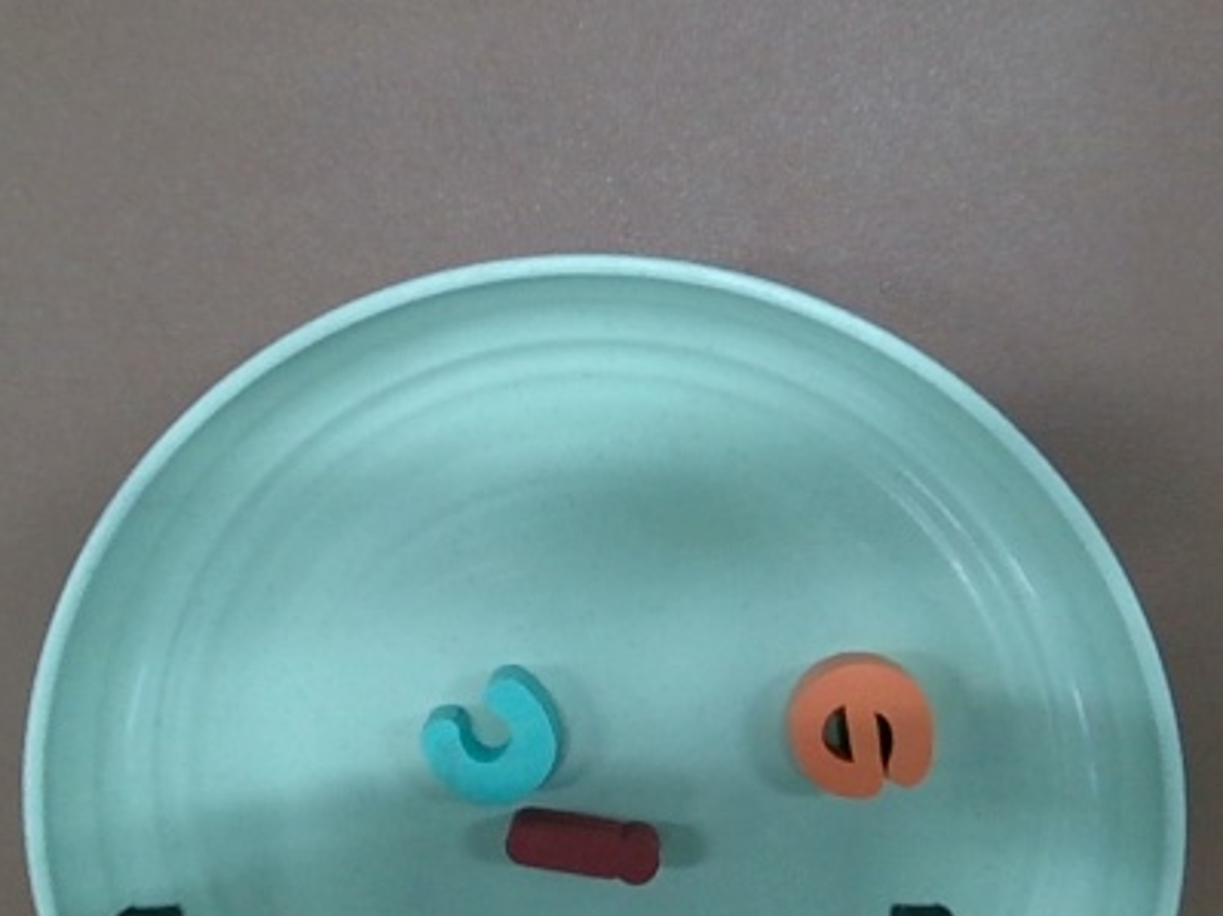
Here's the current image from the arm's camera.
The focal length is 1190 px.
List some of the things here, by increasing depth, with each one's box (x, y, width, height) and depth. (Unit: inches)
- orange letter: [788, 653, 147, 147]; 8.3 in
- dark red cylinder: [506, 806, 156, 79]; 8.5 in

